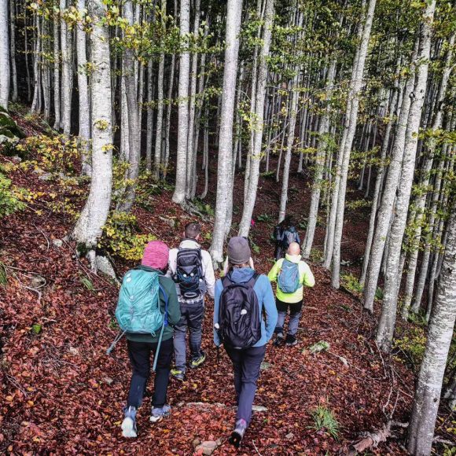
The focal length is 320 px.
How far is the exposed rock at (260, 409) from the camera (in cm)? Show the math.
Edge pixels: (251, 408), (267, 408)
Physical size ≈ 22.1 cm
Apparent size = 267 − 251 = 16 px
Distance from the camera = focal length × physical size ÷ apparent size = 320 × 22.1 ÷ 16 = 442.0 cm
